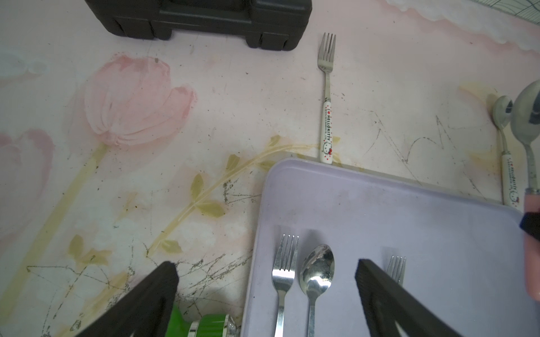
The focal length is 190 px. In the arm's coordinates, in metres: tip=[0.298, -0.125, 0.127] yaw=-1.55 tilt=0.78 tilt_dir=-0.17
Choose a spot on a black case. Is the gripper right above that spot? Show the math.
Black case: pixel (270, 22)
Spot straight below the gripper: (247, 247)
Gap right in the picture: about 0.015 m
Gap up in the picture: about 0.228 m
Picture right, in the arm's axes = (cos(yaw), sin(yaw)) = (cos(-1.55), sin(-1.55)) = (0.021, -1.000)
Picture up, in the arm's axes = (-sin(yaw), cos(yaw)) = (1.000, 0.021)
Move = gap right * picture right + gap up * picture up = 0.015 * (0.021, -1.000) + 0.228 * (1.000, 0.021) = (0.228, -0.010) m
Goal = tip + move = (0.298, -0.125) + (0.228, -0.010) = (0.526, -0.135) m
Length of the move = sqrt(0.228^2 + (-0.010)^2) = 0.228 m
Lined up (within 0.02 m)? 0.228 >= 0.02, so no
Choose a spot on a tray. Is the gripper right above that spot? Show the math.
Tray: pixel (458, 238)
Spot straight below the gripper: (247, 247)
Gap right in the picture: about 0.276 m
Gap up in the picture: about 0.005 m
Picture right, in the arm's axes = (cos(yaw), sin(yaw)) = (cos(-1.55), sin(-1.55)) = (0.021, -1.000)
Picture up, in the arm's axes = (-sin(yaw), cos(yaw)) = (1.000, 0.021)
Move = gap right * picture right + gap up * picture up = 0.276 * (0.021, -1.000) + 0.005 * (1.000, 0.021) = (0.011, -0.276) m
Goal = tip + move = (0.298, -0.125) + (0.011, -0.276) = (0.309, -0.401) m
Length of the move = sqrt(0.011^2 + (-0.276)^2) = 0.276 m
Lined up (within 0.02 m)? 0.276 >= 0.02, so no
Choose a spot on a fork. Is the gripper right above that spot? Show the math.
Fork: pixel (325, 62)
Spot straight below the gripper: (247, 247)
Gap right in the picture: about 0.105 m
Gap up in the picture: about 0.234 m
Picture right, in the arm's axes = (cos(yaw), sin(yaw)) = (cos(-1.55), sin(-1.55)) = (0.021, -1.000)
Picture up, in the arm's axes = (-sin(yaw), cos(yaw)) = (1.000, 0.021)
Move = gap right * picture right + gap up * picture up = 0.105 * (0.021, -1.000) + 0.234 * (1.000, 0.021) = (0.236, -0.100) m
Goal = tip + move = (0.298, -0.125) + (0.236, -0.100) = (0.534, -0.225) m
Length of the move = sqrt(0.236^2 + (-0.100)^2) = 0.256 m
Lined up (within 0.02 m)? 0.256 >= 0.02, so no
